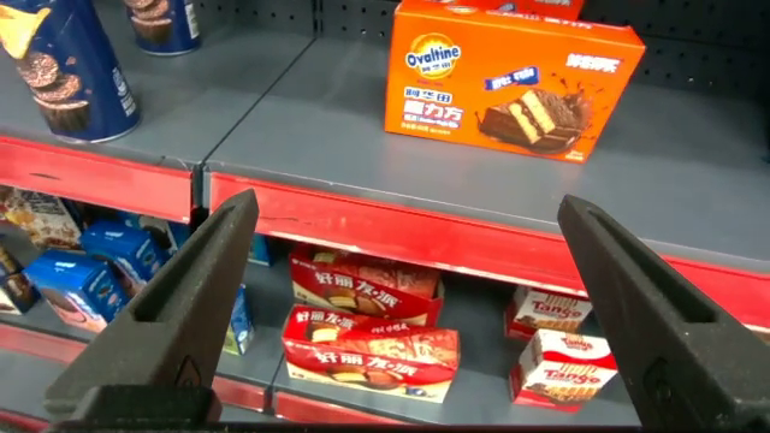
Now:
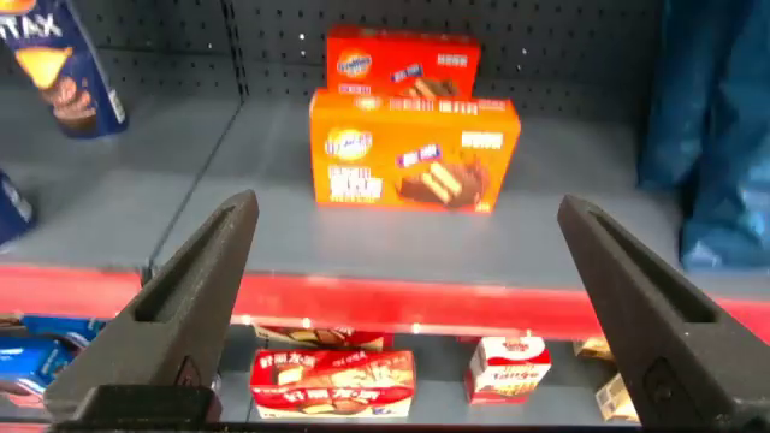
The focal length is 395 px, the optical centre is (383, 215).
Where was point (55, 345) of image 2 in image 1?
[105, 266]
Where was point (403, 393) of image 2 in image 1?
[443, 375]
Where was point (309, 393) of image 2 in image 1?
[343, 357]
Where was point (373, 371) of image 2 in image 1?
[414, 344]
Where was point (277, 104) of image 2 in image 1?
[351, 43]
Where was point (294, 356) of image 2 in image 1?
[331, 316]
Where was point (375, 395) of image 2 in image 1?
[413, 371]
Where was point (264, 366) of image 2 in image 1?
[299, 320]
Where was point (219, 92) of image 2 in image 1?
[294, 25]
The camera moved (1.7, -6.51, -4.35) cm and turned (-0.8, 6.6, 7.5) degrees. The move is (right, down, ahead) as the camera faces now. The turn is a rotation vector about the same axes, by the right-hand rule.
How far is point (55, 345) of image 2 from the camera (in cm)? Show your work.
Match in image 1: (105, 266)
Lens distortion: small
Corrected for the turn = (105, 266) rotated by (0.8, -6.6, -7.5) degrees = (42, 307)
Parallax in y = 307 − 345 = -38 px
Pixels from centre = 307 − 215 = 92 px
Depth = (focal length × move down − pixels from centre × move ahead) / parallax = (395 × (-6.51) − 92 × (-4.35)) / (-38) = (-2571.45 − (-400.2)) / (-38) = -2171.25 / (-38) = 57.1 cm
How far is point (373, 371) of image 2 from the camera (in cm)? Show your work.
Match in image 1: (414, 344)
Lens distortion: small
Corrected for the turn = (414, 344) rotated by (0.8, -6.6, -7.5) degrees = (385, 335)
Parallax in y = 335 − 371 = -36 px
Pixels from centre = 335 − 215 = 120 px
Depth = (focal length × move down − pixels from centre × move ahead) / parallax = (395 × (-6.51) − 120 × (-4.35)) / (-36) = (-2571.45 − (-522)) / (-36) = -2049.45 / (-36) = 56.9 cm
